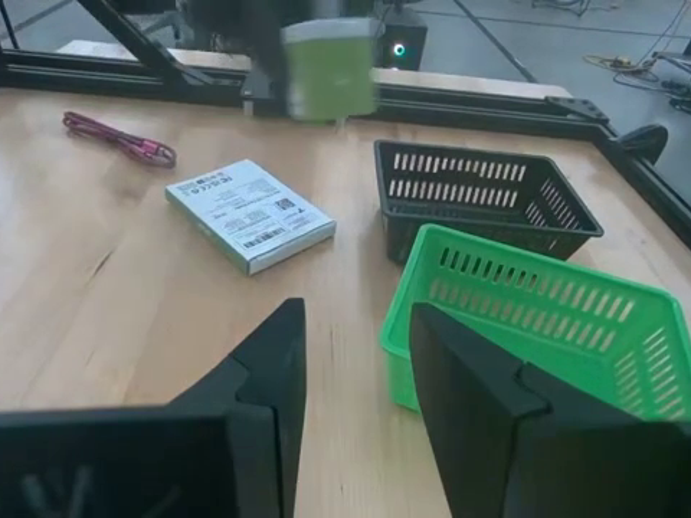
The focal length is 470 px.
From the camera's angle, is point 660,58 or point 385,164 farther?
point 660,58

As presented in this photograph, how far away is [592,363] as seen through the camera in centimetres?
30.5

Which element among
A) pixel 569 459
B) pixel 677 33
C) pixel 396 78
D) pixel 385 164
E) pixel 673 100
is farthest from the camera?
pixel 677 33

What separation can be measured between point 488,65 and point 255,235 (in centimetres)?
336.5

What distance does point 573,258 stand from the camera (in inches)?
15.59

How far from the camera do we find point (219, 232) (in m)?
0.340

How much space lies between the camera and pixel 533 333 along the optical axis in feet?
1.034

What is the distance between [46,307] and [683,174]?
3.006 metres

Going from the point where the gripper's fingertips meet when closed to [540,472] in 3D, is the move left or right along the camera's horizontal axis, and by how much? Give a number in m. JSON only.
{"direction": "right", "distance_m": 0.020}

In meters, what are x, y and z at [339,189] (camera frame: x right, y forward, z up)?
(-0.007, 0.434, 0.065)

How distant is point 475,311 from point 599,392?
8.6 centimetres

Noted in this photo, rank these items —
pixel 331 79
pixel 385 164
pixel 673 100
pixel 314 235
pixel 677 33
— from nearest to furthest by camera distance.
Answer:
pixel 331 79
pixel 314 235
pixel 385 164
pixel 673 100
pixel 677 33

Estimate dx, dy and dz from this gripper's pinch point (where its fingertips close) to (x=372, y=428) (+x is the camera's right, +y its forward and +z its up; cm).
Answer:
(0.9, 14.3, -7.3)

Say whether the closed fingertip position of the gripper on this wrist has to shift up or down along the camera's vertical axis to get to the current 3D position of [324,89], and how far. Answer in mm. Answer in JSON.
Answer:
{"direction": "up", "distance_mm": 91}

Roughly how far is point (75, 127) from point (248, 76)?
0.198 meters

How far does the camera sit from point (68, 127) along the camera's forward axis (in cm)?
46.0

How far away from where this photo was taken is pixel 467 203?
16.71 inches

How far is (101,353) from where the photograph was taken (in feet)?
0.868

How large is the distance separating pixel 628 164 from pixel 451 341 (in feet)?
1.739

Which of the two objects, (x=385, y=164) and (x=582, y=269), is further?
(x=385, y=164)

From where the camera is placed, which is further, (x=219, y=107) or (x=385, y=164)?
(x=219, y=107)

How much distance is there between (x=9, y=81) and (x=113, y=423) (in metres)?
0.652

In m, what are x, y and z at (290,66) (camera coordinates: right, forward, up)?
(-0.024, 0.200, 0.083)

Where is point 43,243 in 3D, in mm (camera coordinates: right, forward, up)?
(-222, 331, 11)

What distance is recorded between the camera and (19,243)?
32.8 cm

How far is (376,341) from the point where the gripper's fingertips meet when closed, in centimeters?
19.3

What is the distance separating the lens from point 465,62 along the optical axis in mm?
3221
